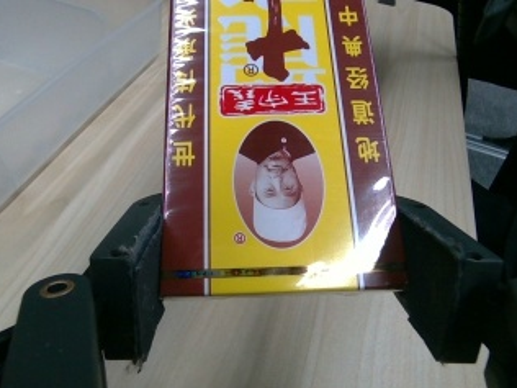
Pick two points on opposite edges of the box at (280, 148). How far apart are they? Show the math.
Physical size ≈ 5.7 cm
Edge pixels: (166, 148), (386, 148)
Size in the image = 386 - 166 = 220 px
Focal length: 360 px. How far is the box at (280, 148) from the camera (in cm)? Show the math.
Depth = focal length * physical size / size in the image = 360 * 5.7 / 220 = 9.3 cm
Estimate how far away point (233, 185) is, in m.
0.089
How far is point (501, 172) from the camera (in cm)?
45.5
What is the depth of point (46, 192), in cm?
20.5
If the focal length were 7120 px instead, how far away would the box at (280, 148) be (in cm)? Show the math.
Depth = focal length * physical size / size in the image = 7120 * 5.7 / 220 = 184.5 cm
